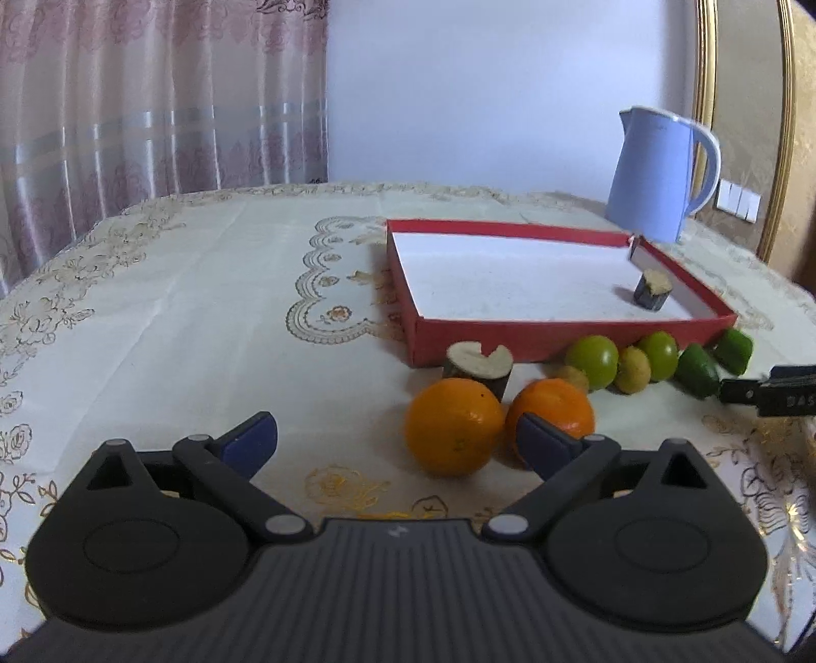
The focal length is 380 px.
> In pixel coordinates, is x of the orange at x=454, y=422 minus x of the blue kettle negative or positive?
Negative
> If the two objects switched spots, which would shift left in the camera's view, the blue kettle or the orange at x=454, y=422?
The blue kettle
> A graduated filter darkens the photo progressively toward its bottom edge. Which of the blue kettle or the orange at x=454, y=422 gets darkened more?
The orange
